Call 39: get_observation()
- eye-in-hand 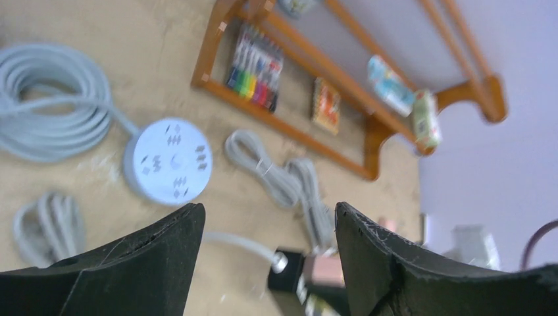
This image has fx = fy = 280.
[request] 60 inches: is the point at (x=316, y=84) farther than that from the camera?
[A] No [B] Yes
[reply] A
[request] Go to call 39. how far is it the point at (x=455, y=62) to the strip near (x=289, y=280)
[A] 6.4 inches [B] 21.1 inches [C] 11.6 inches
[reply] B
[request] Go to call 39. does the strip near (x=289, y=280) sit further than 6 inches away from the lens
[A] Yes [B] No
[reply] A
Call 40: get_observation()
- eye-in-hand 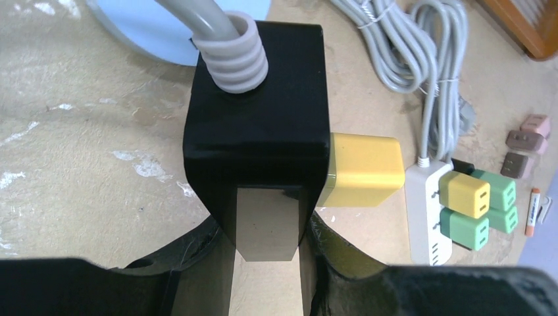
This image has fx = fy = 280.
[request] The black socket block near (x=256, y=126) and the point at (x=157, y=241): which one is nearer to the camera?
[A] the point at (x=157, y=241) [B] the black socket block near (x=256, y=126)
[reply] B
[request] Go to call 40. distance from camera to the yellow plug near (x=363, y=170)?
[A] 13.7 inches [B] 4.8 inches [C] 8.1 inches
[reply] B
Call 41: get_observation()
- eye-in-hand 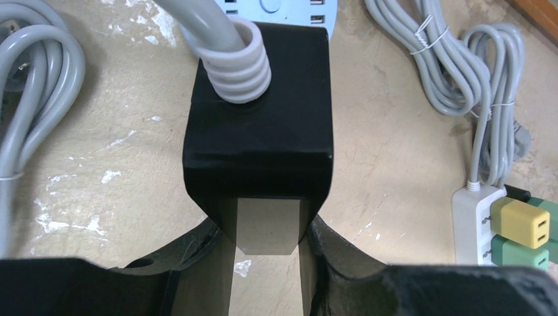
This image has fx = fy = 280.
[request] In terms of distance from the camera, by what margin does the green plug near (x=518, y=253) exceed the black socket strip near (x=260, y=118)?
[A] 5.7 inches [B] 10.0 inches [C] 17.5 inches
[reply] B
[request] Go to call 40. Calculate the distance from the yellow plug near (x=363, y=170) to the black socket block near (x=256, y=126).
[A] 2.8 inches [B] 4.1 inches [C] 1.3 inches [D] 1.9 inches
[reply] A
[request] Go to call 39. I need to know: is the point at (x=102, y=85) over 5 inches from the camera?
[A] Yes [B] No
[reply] A
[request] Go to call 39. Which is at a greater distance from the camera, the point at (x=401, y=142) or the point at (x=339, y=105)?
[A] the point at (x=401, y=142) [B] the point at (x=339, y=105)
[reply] A
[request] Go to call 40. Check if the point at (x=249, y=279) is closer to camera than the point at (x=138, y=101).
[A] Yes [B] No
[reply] B
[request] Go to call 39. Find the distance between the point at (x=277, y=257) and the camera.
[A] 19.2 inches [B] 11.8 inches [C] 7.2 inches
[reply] B
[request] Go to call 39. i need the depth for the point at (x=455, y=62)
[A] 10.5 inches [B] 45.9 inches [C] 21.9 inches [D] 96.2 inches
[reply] C
